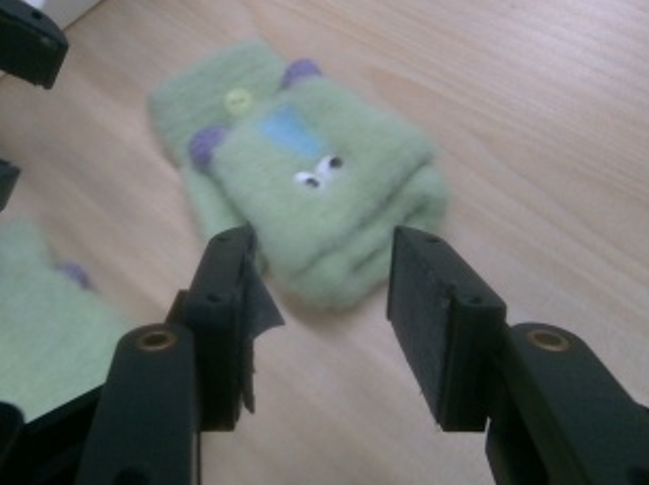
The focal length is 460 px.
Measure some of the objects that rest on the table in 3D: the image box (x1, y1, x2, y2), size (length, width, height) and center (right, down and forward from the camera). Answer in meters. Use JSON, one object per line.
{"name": "green fuzzy sock", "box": [149, 43, 447, 308], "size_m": [0.110, 0.068, 0.025], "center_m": [-0.015, -0.030, 0.167]}

